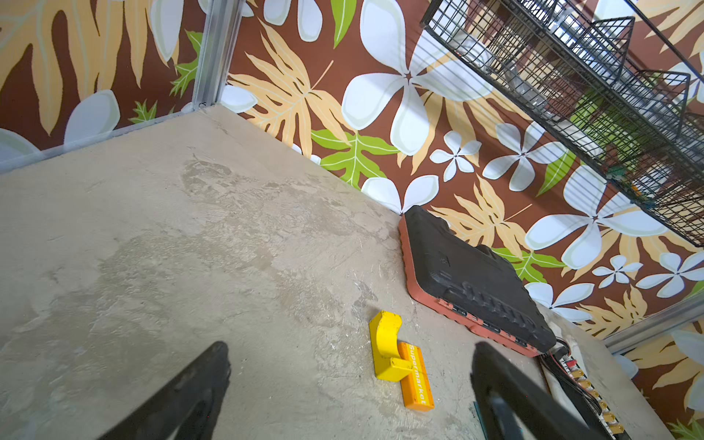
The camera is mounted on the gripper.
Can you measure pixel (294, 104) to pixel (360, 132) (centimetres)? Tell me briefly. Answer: They're about 14.3 cm apart.
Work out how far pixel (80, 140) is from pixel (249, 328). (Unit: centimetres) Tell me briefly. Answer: Roughly 32.2 cm in a straight line.
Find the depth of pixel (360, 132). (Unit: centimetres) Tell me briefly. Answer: About 51.3 cm from the camera.
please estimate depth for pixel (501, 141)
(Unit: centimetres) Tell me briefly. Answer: The camera is 48.9 cm from pixel (501, 141).
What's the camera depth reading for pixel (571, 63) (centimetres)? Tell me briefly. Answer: 39.0 cm from the camera.
